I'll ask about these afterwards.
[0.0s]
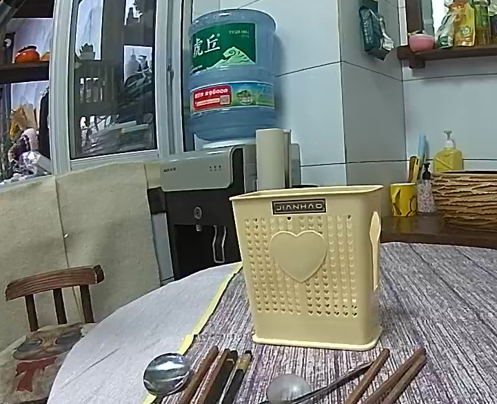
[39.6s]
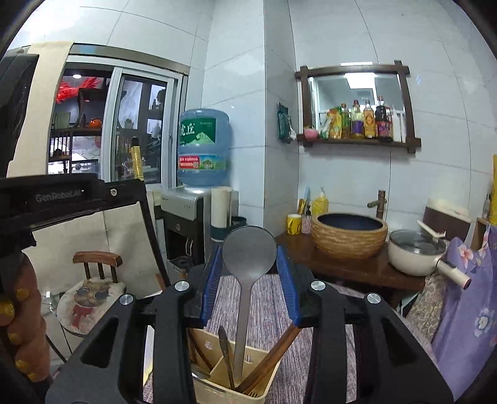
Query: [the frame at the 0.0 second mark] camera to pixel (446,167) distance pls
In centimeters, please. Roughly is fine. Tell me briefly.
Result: About 124 centimeters.
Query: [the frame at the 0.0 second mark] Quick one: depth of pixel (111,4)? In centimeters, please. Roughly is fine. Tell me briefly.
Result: Close to 123 centimeters.
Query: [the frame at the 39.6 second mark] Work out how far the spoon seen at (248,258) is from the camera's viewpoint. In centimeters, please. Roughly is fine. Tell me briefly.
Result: It's about 12 centimeters away.
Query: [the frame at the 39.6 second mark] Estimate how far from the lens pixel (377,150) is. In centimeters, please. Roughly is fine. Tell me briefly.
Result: 87 centimeters, roughly.
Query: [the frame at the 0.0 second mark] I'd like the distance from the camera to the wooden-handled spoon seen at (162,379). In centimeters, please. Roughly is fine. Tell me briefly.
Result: 34 centimeters, roughly.
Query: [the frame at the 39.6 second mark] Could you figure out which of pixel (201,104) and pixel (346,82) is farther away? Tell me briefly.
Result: The more distant is pixel (201,104).
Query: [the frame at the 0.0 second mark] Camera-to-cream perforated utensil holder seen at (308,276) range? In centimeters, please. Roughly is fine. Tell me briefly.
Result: Somewhere near 39 centimeters.
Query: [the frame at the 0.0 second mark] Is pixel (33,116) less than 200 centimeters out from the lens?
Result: yes
